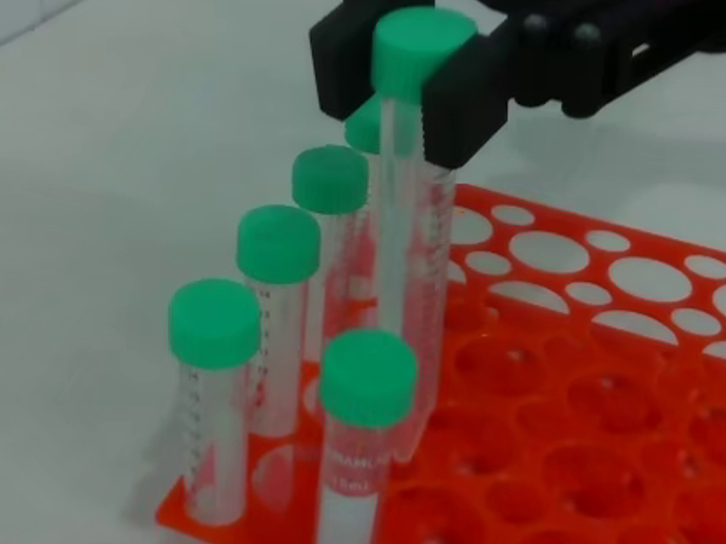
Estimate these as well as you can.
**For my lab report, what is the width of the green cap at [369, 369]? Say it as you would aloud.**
Two centimetres.

